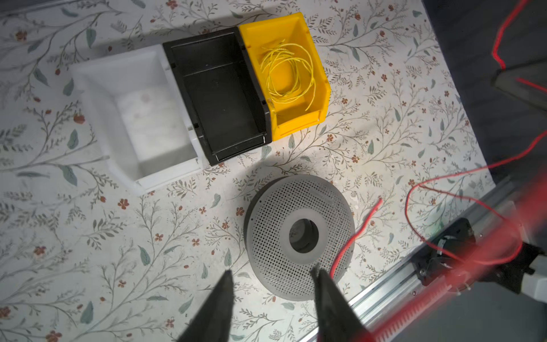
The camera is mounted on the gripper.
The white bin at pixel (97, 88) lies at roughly 11.3 inches from the camera.
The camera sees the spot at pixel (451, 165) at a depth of 19.7 inches.
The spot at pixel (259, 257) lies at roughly 12.2 inches from the camera.
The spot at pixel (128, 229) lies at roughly 12.9 inches from the camera.
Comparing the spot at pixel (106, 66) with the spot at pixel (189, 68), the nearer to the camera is the spot at pixel (106, 66).
